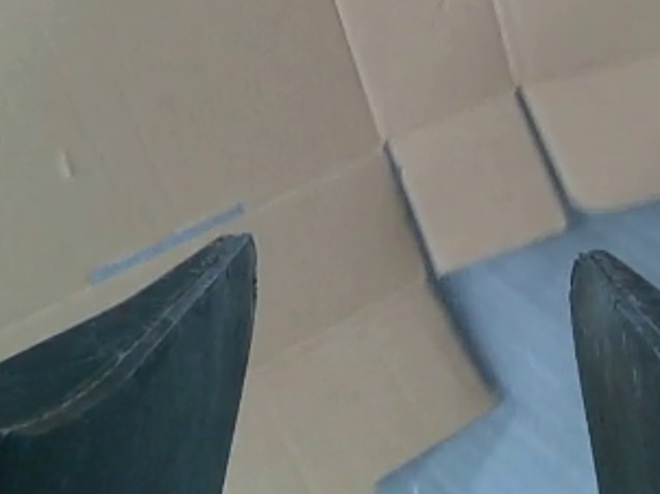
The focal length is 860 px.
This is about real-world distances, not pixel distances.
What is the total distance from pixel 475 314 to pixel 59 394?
11.82 inches

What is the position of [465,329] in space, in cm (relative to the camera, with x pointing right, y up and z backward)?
(5.9, -3.6, -37.3)

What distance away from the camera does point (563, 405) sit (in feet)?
1.146

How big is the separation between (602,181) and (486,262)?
6.1 cm

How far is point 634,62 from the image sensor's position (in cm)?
34.2

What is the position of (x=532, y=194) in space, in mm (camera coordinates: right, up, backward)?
(86, 22, -354)

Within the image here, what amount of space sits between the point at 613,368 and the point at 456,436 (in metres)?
0.263

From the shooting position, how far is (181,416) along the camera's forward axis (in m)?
0.112

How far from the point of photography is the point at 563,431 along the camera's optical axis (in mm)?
349

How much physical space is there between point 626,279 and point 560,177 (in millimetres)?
247

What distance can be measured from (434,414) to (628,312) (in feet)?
0.889

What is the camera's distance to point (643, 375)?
3.94 inches

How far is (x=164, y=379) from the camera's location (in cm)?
10.4

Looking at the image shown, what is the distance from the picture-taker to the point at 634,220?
13.46 inches

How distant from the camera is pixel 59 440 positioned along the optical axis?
77 mm

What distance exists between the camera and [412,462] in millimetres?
380

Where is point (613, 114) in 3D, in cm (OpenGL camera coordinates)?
(12.0, 5.6, -34.7)
